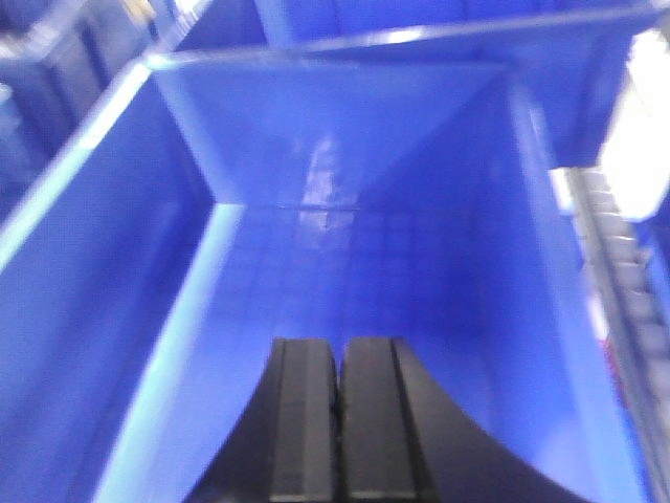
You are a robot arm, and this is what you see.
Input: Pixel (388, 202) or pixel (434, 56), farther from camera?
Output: pixel (388, 202)
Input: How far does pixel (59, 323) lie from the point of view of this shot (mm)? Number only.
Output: 363
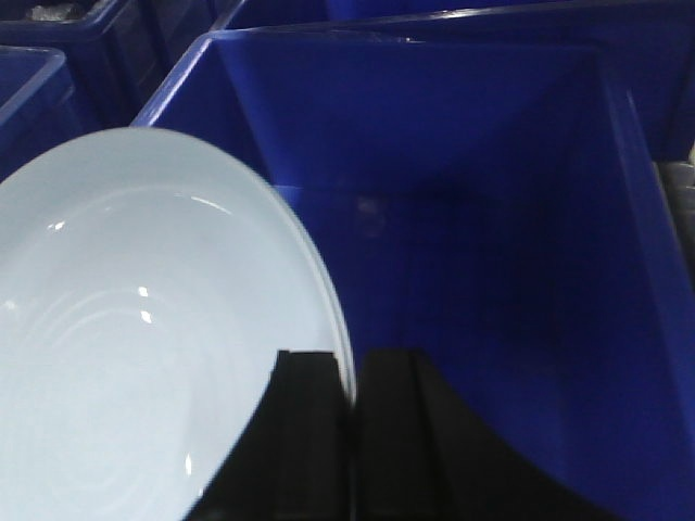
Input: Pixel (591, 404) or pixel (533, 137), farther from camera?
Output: pixel (533, 137)
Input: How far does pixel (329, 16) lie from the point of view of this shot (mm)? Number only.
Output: 767
